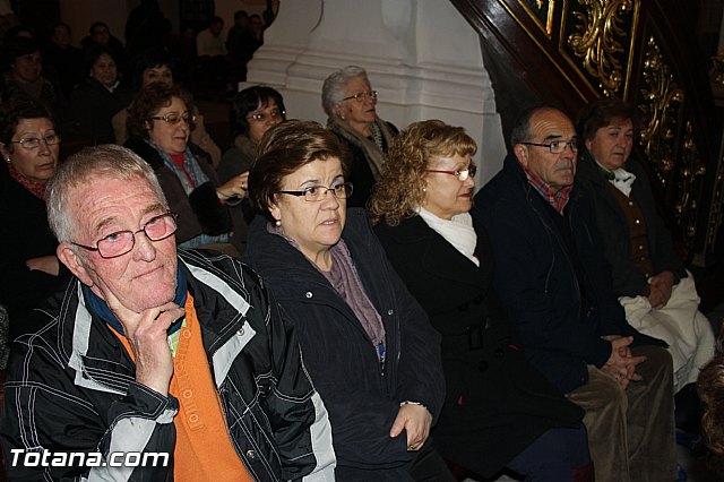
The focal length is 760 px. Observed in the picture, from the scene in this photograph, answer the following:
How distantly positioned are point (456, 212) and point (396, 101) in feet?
7.17

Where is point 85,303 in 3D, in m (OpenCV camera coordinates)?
(-0.67, 0.15, 1.82)

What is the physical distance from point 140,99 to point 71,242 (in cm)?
197

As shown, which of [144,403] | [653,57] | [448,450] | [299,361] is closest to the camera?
[144,403]

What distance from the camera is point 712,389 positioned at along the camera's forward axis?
153 centimetres

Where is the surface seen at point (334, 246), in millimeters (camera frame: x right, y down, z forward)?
(-95, 17, 2594)

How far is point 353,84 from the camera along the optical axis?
431cm

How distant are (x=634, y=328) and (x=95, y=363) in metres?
2.54

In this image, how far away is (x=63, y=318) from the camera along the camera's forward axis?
1.81 m

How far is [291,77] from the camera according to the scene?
5340mm

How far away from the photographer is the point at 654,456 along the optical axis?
10.5ft

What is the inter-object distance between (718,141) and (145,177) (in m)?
4.63

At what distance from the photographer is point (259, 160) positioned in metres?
2.45

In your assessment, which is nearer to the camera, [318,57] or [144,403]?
[144,403]

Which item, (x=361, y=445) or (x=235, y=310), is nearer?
(x=235, y=310)

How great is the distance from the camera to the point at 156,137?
142 inches

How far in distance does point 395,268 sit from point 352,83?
177cm

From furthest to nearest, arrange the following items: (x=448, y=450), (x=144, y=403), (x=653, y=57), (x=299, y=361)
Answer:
(x=653, y=57), (x=448, y=450), (x=299, y=361), (x=144, y=403)

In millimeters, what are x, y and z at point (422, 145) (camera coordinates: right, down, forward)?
(229, -362, 2859)

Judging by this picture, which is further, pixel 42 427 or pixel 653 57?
pixel 653 57

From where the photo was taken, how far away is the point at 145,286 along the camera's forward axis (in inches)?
71.2

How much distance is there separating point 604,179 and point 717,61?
2.50 meters

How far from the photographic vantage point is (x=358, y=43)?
507 cm
